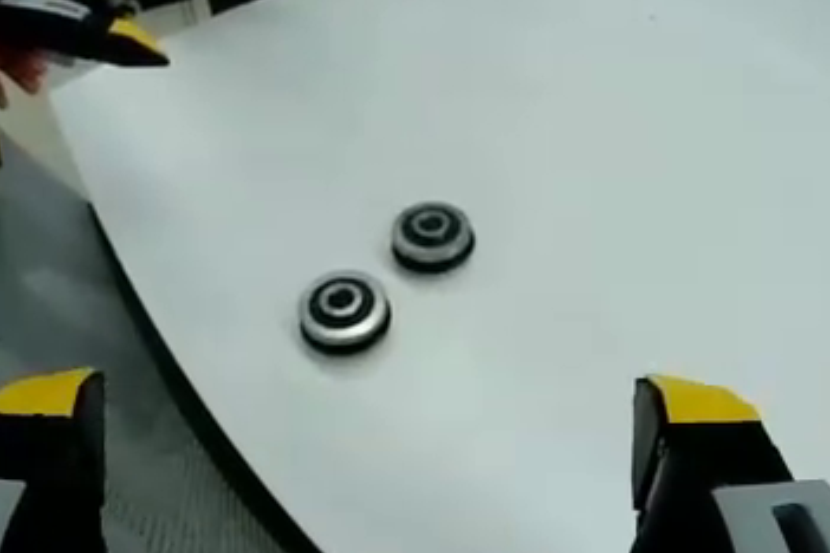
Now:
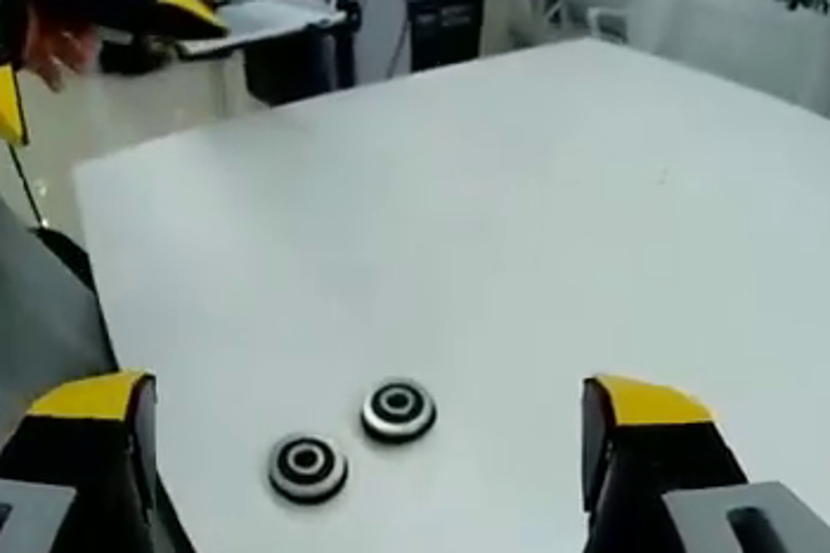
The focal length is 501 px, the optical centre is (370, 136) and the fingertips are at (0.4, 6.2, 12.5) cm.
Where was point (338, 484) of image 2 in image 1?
[378, 325]
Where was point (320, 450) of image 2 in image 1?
[355, 287]
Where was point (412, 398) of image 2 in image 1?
[446, 219]
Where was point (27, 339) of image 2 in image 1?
[12, 228]
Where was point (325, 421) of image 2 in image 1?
[354, 259]
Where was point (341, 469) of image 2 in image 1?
[381, 305]
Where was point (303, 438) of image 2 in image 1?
[334, 278]
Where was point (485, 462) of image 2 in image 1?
[529, 294]
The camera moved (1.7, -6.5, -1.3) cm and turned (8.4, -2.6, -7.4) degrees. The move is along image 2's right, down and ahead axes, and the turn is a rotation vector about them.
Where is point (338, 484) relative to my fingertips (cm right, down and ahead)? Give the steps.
Match in image 1: (378, 325)
Lens distortion: too large to triangulate
Estimated depth ≈ 21.7 cm
Right of the camera ≈ -1.7 cm
Down from the camera ≈ 18.4 cm
From the fingertips = (right, down, depth) - fingertips = (-1.7, 18.4, 21.7) - (0.4, 6.2, 12.5) = (-2.1, 12.2, 9.2) cm
Between the fingers? no
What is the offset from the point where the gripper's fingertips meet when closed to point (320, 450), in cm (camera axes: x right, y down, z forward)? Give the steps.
Match in image 1: (355, 287)
Lens distortion: too large to triangulate
Estimated depth ≈ 23.2 cm
Right of the camera ≈ -2.7 cm
Down from the camera ≈ 17.0 cm
From the fingertips = (right, down, depth) - fingertips = (-2.7, 17.0, 23.2) - (0.4, 6.2, 12.5) = (-3.1, 10.8, 10.7) cm
Between the fingers? no
